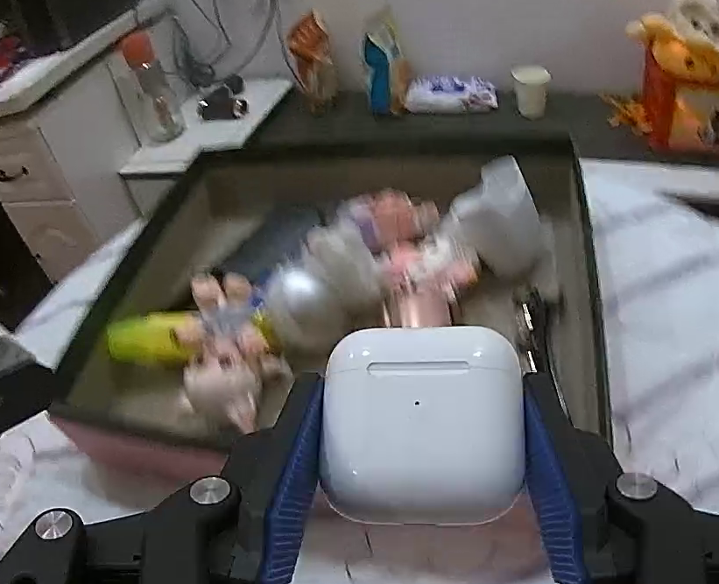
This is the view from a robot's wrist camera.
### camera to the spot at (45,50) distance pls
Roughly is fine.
39 in.

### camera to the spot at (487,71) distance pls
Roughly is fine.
45 in.

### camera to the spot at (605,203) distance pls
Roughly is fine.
14 in.

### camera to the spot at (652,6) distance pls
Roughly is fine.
35 in.

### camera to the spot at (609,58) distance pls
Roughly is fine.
40 in.

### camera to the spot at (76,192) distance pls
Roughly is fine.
41 in.

